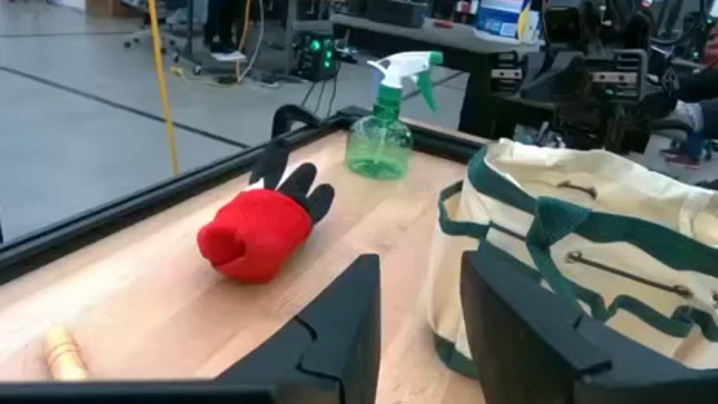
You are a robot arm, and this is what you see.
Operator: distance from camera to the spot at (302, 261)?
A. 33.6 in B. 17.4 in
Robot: B.
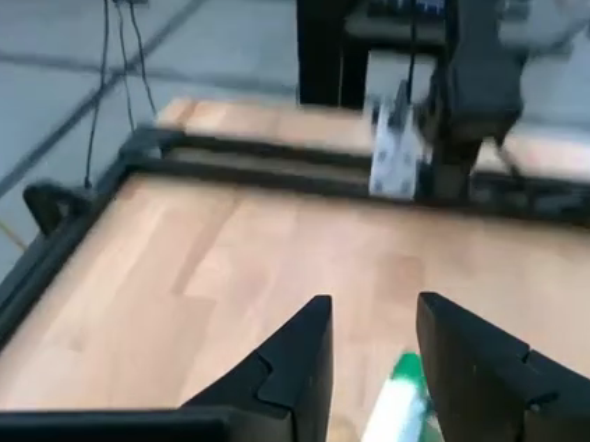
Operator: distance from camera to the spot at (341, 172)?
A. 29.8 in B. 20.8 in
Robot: B.
